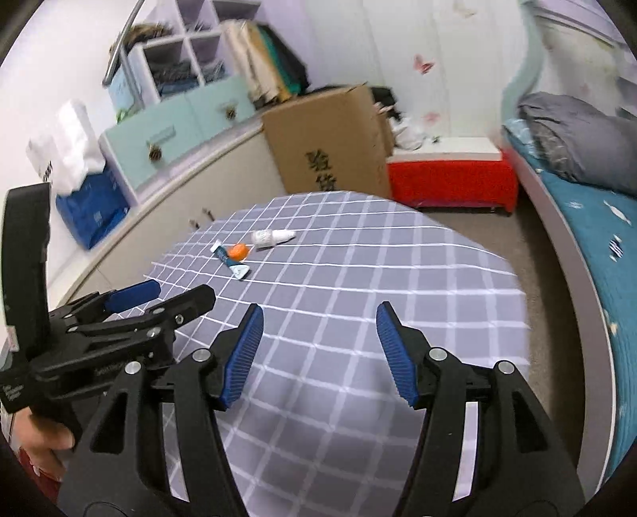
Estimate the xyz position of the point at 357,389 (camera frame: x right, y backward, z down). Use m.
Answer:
(0.029, -0.166, 0.112)

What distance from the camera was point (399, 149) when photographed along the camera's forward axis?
4.349ft

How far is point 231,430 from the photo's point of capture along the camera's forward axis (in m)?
0.15

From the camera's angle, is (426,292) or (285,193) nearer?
(426,292)

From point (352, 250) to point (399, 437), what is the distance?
8.25 inches

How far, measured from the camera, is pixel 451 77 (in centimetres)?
107.5

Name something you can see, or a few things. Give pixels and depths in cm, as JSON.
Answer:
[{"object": "orange cap", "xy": [238, 251], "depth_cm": 34.0}, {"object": "box", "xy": [331, 147], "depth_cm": 97.8}, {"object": "counter", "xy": [358, 278], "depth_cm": 25.3}, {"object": "bottle", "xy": [273, 238], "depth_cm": 33.3}]

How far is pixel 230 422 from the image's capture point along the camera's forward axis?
0.16 meters

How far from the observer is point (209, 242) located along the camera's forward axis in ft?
1.36

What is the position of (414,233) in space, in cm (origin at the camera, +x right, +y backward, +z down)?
(11.2, -27.9, -1.4)

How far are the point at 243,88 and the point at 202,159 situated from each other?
1.575 ft

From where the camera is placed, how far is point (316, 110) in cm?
87.7

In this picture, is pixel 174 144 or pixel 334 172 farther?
pixel 334 172

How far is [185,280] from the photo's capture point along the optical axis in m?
0.34

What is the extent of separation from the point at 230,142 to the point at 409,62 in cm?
116.1

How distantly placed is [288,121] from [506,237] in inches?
50.15

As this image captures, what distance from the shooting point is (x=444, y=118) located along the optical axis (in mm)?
1273

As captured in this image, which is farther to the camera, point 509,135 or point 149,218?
point 509,135
